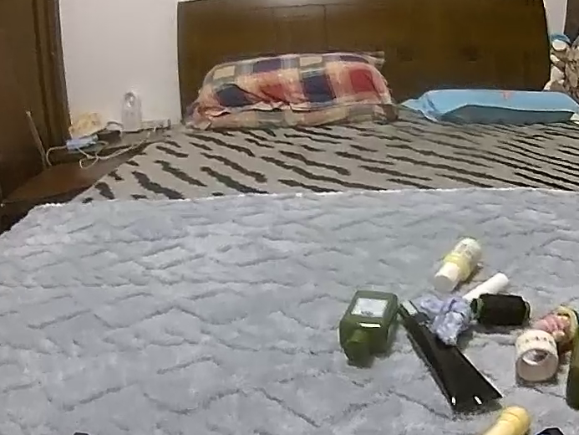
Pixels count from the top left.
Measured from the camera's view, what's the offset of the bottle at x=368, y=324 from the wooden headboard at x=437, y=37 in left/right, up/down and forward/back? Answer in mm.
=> 410 millimetres left; 1006 millimetres down; 1372 millimetres back
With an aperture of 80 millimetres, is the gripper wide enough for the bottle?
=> yes
